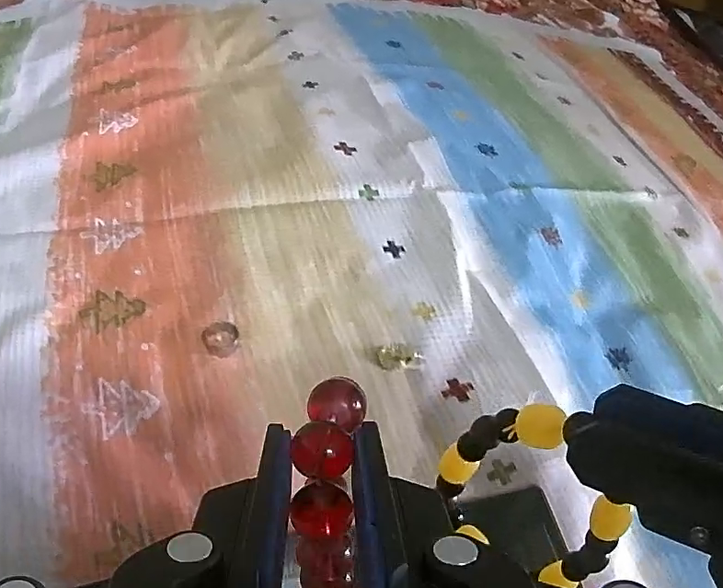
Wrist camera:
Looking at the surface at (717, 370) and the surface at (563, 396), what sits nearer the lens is the surface at (563, 396).
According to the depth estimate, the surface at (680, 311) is 42.1 cm from the camera.
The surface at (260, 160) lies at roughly 42.5 cm from the camera.
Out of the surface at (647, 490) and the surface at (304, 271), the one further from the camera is the surface at (304, 271).
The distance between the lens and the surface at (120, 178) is 38.6 cm.
